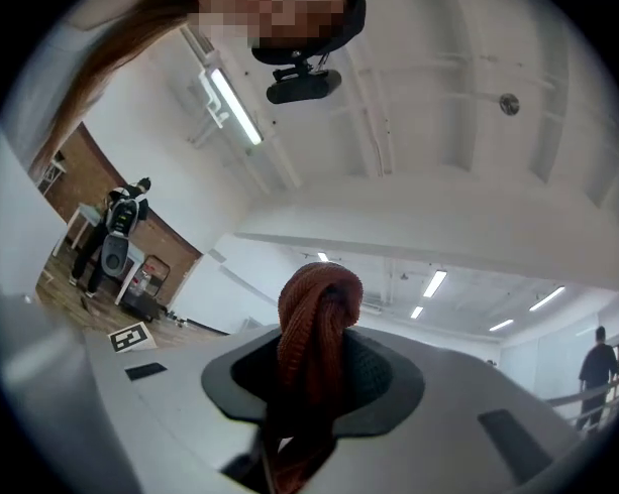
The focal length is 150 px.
Operator: Of the two, point 239,156 and the cloth at 314,321, which is closest to the camera?
Robot: cloth at 314,321
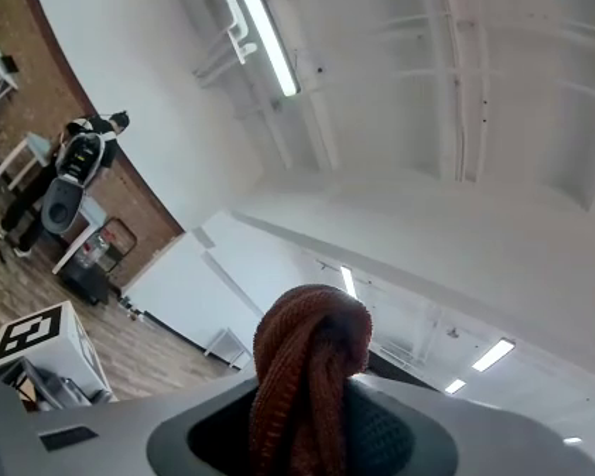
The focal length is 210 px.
Operator: Of the two, the brown cloth at 304,367 and point 118,245, which is closest to the camera?
Robot: brown cloth at 304,367
